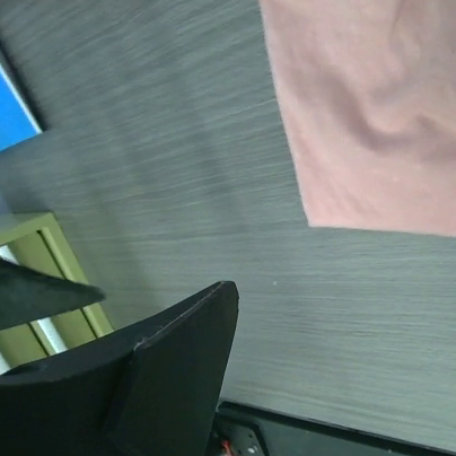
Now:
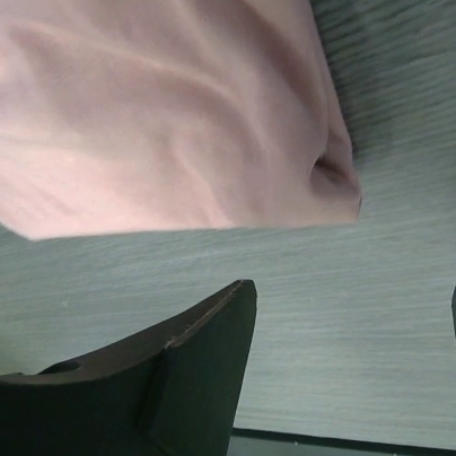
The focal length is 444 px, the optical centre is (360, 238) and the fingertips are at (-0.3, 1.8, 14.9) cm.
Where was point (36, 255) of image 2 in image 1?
[287, 242]
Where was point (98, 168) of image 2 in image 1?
[408, 187]
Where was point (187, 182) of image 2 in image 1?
out of view
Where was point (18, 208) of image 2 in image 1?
[324, 203]
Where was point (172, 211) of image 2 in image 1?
[432, 220]
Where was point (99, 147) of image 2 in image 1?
[422, 175]
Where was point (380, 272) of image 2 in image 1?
out of view
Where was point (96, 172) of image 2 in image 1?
[404, 189]
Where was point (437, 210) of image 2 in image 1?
out of view
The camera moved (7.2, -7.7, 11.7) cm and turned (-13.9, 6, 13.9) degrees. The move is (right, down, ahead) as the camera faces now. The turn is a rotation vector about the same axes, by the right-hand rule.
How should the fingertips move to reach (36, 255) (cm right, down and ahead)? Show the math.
In image 1: (287, 242)
Lens distortion: small
With the camera's turn undone = (287, 242) rotated by (13.9, -6, -13.9) degrees = (226, 157)
Shift in x = 226 - 36 = 190 px
Pixels from centre = 226 - 360 = -134 px
Depth = (focal length · move right - pixels from centre · move ahead) / shift = (444 · 7.2 - (-134) · 11.7) / 190 = (3196.8 - (-1567.8)) / 190 = 4764.6 / 190 = 25.1 cm
Right of the camera ≈ -18.6 cm
Down from the camera ≈ 1.0 cm
Offset = (right, down, depth) - fingertips = (-18.6, 1.0, 25.1) - (-0.3, 1.8, 14.9) = (-18.3, -0.8, 10.2) cm
Between the fingers? no
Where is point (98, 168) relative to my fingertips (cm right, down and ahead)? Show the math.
In image 1: (408, 187)
Lens distortion: small
With the camera's turn undone = (408, 187) rotated by (13.9, -6, -13.9) degrees = (335, 69)
Shift in x = 335 - 98 = 237 px
Pixels from centre = 335 - 360 = -25 px
Depth = (focal length · move right - pixels from centre · move ahead) / shift = (444 · 7.2 - (-25) · 11.7) / 237 = (3196.8 - (-292.5)) / 237 = 3489.3 / 237 = 14.7 cm
Right of the camera ≈ -8.8 cm
Down from the camera ≈ -2.4 cm
Offset = (right, down, depth) - fingertips = (-8.8, -2.4, 14.7) - (-0.3, 1.8, 14.9) = (-8.5, -4.2, -0.2) cm
Between the fingers? no
